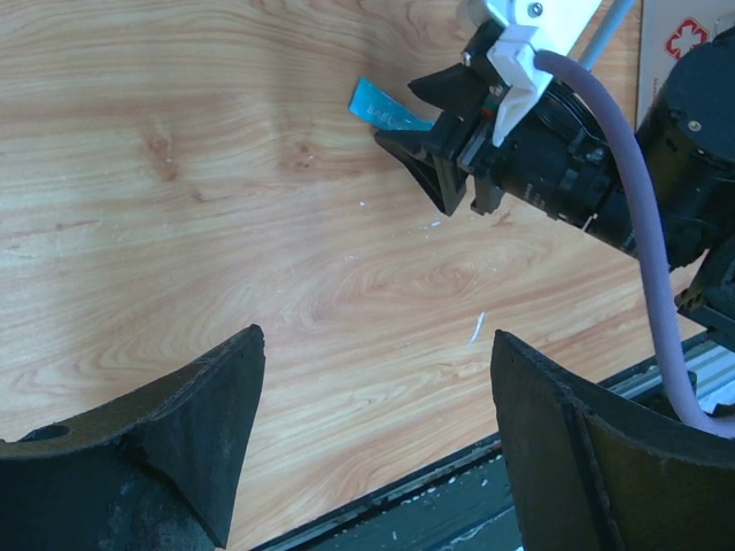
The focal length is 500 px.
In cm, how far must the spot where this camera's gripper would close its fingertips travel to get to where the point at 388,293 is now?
24.3

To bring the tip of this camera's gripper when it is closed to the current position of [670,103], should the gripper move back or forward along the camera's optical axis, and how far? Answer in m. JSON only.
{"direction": "forward", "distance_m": 0.031}

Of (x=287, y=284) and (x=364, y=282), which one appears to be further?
(x=364, y=282)

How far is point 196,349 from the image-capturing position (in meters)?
0.32

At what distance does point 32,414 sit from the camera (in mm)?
284

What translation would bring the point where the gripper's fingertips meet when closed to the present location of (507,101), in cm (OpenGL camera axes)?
(6.5, 10.3, -8.8)

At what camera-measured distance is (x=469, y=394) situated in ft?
1.48

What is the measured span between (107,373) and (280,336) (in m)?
0.11

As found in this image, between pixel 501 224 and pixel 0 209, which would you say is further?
pixel 501 224

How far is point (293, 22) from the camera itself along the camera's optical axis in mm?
324

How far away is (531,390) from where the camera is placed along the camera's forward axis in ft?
0.36

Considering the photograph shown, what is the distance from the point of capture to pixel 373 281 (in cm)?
38.3

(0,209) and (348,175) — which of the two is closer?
(0,209)

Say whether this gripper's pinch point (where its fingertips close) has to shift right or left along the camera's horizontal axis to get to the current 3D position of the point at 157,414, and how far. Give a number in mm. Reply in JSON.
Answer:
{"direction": "left", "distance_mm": 37}

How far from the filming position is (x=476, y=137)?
0.25m

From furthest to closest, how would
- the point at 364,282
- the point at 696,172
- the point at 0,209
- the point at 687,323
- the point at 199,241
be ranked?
the point at 687,323
the point at 364,282
the point at 199,241
the point at 0,209
the point at 696,172

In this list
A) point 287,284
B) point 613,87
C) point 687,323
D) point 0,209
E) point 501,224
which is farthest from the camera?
point 687,323

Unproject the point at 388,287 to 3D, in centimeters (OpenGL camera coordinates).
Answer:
(1.7, -1.0, -39.1)

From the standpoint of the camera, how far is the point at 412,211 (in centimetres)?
39.2

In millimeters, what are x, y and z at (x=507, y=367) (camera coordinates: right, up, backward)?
(36, -24, -129)

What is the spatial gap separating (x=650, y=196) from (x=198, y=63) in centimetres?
25.7

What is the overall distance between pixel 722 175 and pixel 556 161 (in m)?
0.09

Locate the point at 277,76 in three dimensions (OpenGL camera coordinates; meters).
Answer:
(-0.059, 0.129, -0.324)

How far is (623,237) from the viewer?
0.25 meters

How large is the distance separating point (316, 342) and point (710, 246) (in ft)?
0.82

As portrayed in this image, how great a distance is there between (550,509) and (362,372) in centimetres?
29.8

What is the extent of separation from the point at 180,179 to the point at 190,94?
2.01 inches
